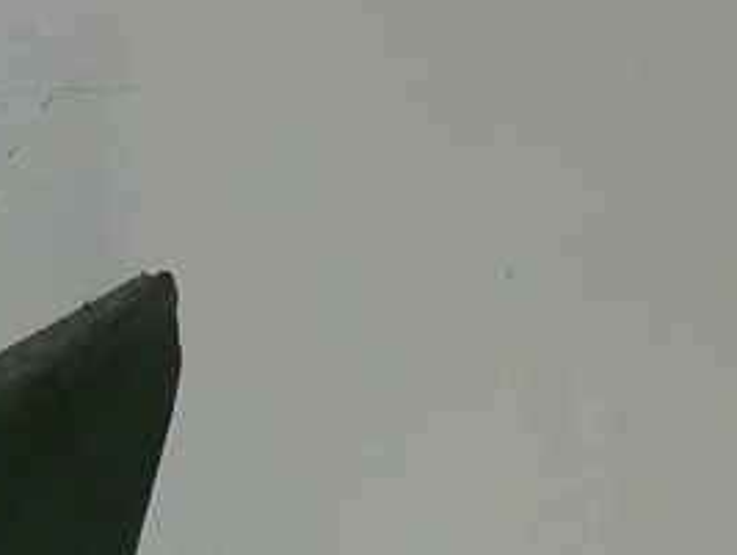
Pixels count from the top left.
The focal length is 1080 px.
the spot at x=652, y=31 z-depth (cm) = 39.2
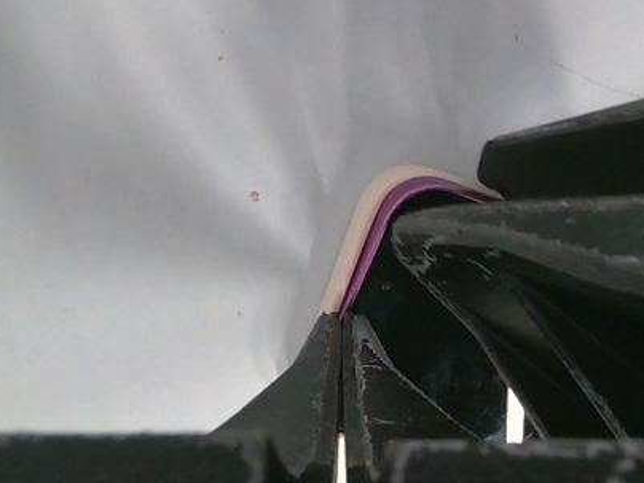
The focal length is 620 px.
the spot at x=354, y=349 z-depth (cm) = 11.8
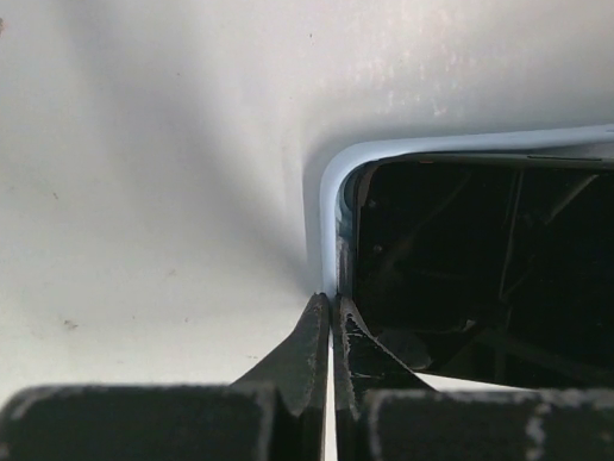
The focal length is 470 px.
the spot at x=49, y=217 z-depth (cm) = 13.0
